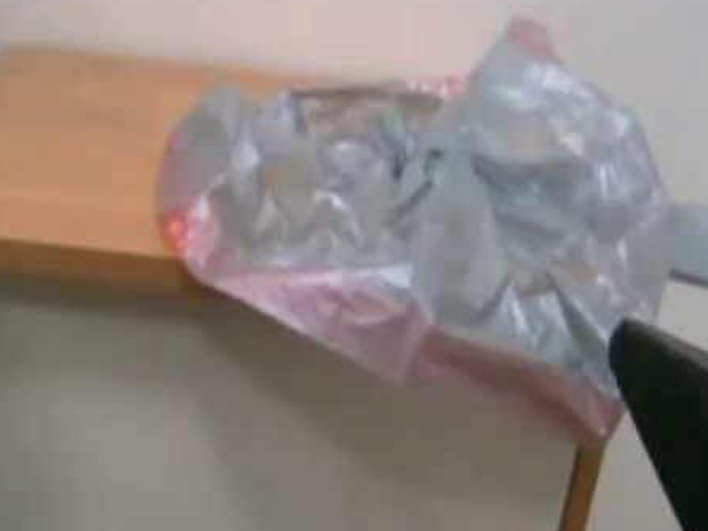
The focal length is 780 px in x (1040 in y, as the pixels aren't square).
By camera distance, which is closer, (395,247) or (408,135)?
(395,247)

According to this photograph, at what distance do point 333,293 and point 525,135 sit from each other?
0.150 m

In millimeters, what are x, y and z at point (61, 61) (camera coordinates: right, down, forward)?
(-232, -123, 598)

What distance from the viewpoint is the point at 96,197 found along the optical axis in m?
0.378

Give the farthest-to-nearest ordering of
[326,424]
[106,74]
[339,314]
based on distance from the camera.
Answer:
[106,74] → [326,424] → [339,314]

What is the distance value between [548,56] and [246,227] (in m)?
0.208

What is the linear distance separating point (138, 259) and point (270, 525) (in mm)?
133

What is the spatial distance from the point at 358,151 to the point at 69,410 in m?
0.172

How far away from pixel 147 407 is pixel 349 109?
0.578 ft

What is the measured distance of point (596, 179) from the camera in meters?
0.399

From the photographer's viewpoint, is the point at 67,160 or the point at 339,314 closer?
the point at 339,314

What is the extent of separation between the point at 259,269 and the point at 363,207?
55mm

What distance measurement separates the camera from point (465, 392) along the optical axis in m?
0.317

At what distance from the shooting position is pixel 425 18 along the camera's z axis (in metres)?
0.671

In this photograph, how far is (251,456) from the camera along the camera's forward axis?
0.387 meters

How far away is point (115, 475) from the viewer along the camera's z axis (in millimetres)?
381

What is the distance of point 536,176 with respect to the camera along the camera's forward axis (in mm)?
397

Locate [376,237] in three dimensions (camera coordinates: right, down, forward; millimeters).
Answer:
(8, -9, 335)

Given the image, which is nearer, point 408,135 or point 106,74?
point 408,135

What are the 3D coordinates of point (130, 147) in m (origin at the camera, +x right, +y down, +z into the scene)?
(-0.133, -0.053, 0.451)

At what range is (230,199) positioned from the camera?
1.117 feet

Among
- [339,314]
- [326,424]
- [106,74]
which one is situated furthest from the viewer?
[106,74]

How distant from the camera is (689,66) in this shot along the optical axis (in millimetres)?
709
